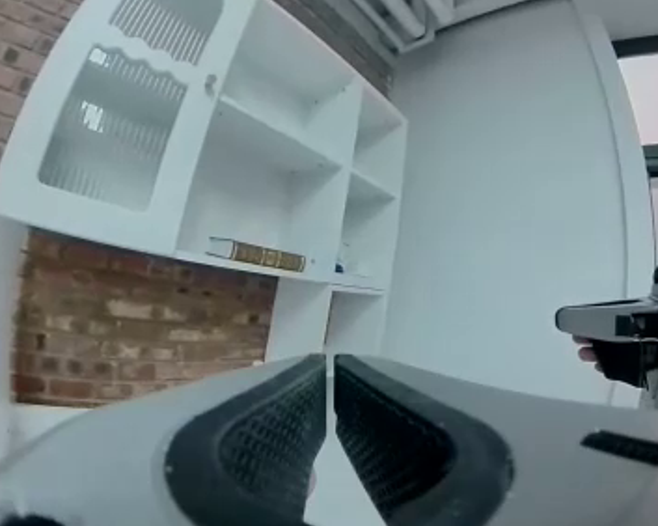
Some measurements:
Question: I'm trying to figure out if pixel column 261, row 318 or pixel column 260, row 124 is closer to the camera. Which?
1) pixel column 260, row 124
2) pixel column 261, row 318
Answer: 1) pixel column 260, row 124

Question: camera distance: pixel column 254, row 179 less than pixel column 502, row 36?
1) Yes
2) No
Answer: 1) Yes

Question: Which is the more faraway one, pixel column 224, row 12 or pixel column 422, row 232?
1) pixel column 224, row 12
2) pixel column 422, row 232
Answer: 2) pixel column 422, row 232

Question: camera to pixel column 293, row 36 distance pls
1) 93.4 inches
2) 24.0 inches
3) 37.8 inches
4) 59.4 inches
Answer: 2) 24.0 inches

